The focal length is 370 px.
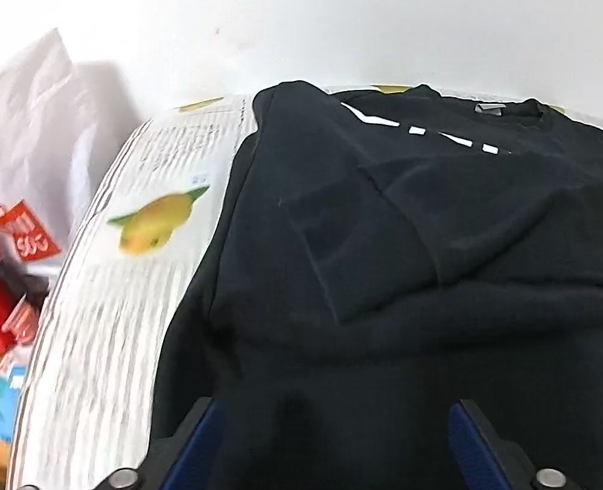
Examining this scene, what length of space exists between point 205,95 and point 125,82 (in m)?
0.11

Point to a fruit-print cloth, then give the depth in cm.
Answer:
(113, 262), 24.1 cm

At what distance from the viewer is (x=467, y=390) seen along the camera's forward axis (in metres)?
0.15

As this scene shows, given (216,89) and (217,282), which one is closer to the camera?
(217,282)

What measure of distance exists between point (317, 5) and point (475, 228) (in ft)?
1.14

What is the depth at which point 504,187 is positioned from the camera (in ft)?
0.76

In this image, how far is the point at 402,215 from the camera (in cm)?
22.0

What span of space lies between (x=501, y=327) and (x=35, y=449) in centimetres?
26.7

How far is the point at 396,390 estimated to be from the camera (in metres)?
0.16

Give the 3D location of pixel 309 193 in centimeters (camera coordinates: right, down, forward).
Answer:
(0.5, -3.3, 23.6)

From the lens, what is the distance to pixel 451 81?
0.45 m

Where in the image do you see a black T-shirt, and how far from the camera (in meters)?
(462, 262), 0.193 meters

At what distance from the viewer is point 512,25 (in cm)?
39.0

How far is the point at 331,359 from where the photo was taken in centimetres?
16.9

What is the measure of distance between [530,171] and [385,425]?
0.23 metres

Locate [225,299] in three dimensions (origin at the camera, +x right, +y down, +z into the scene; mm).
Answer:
(-36, 25, 174)

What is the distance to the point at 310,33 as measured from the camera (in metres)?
0.41

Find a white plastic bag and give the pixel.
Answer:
(22, 152)

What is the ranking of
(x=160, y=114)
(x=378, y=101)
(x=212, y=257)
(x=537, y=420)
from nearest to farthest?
(x=537, y=420) → (x=212, y=257) → (x=378, y=101) → (x=160, y=114)

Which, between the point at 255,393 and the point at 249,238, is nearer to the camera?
the point at 255,393
